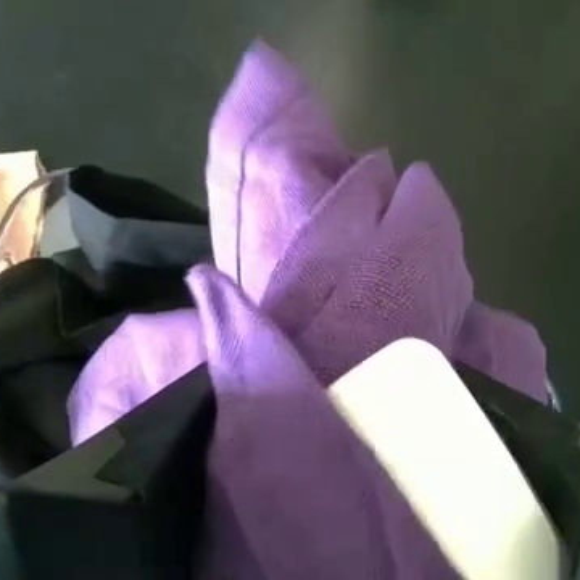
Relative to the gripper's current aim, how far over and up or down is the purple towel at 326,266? Move 3 mm left and 25 mm up.
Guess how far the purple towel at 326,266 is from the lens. I'd estimate 104 mm.
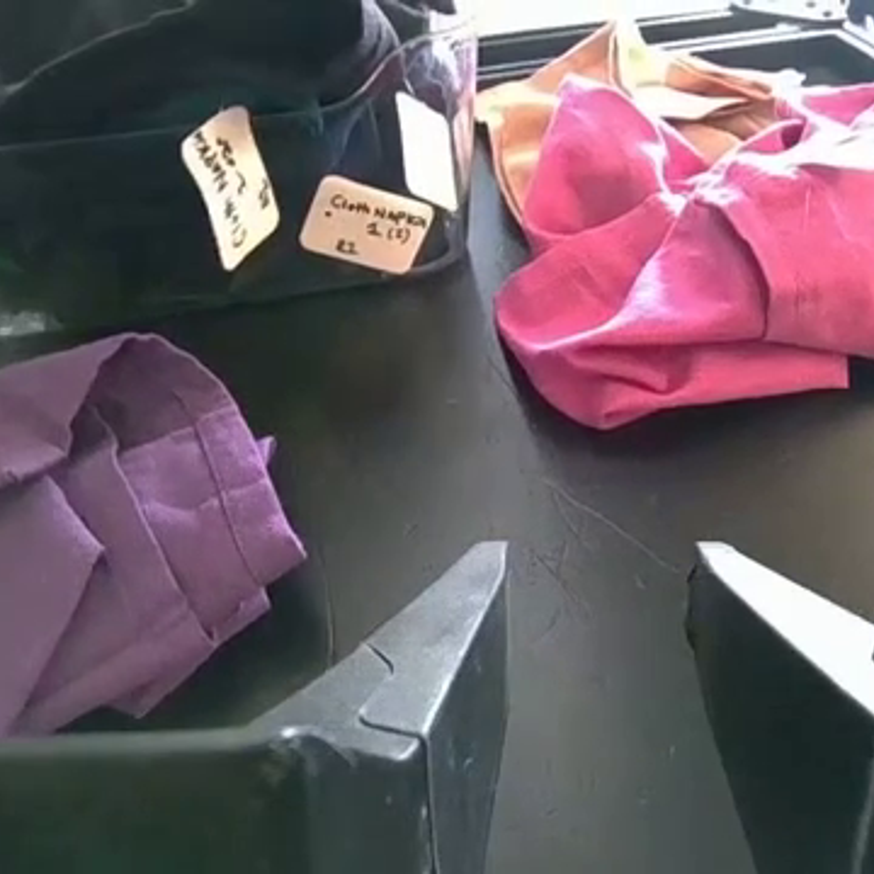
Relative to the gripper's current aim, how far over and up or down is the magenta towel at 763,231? Move 68 mm right and 27 mm up.
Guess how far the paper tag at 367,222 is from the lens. I'd estimate 324 mm.
